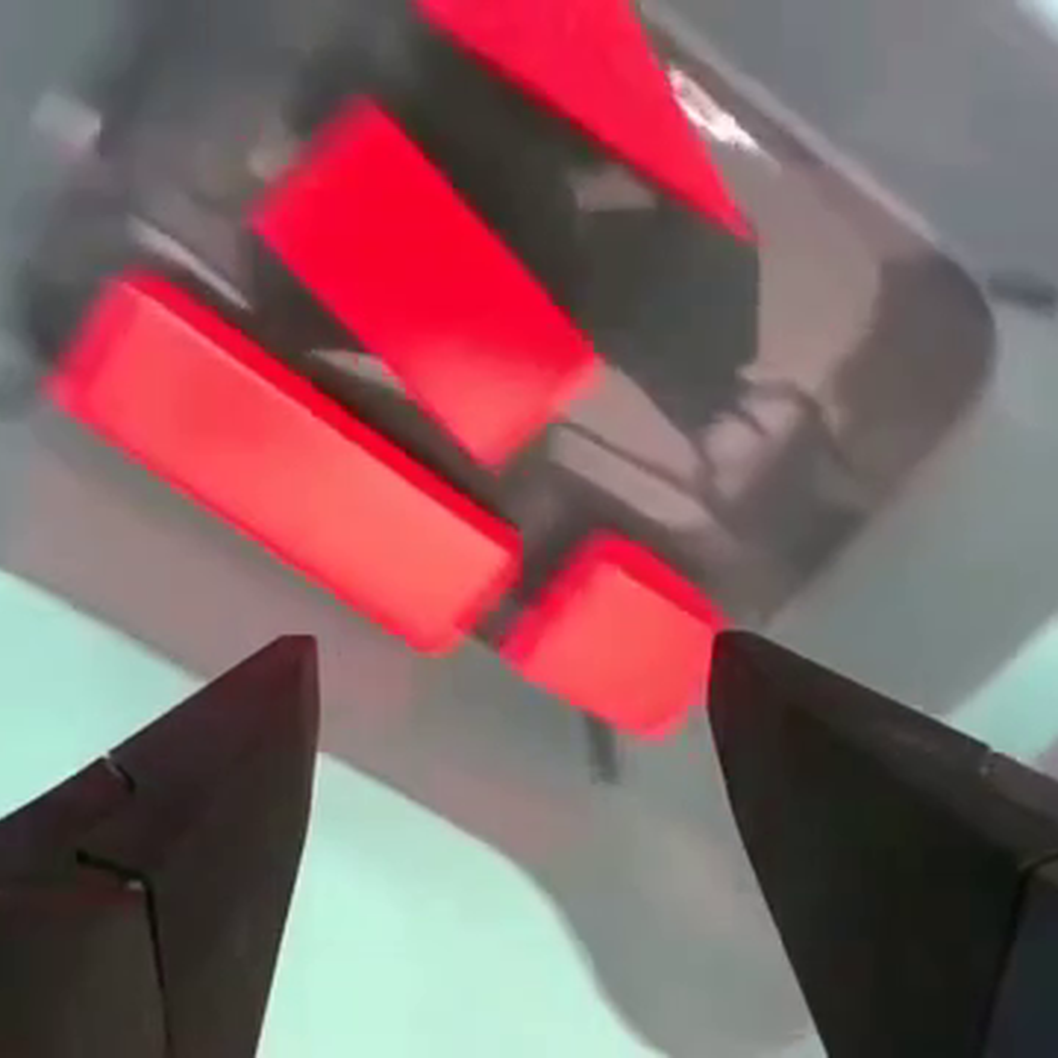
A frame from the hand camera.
### Determine the physical width of the red block @ <168, 380>.
1.2 inches

### Report the longest visible dimension of the red block @ <168, 380>.
3.7 inches

### Checking: how far is the red block @ <168, 380> from my camera right now?
7.1 inches

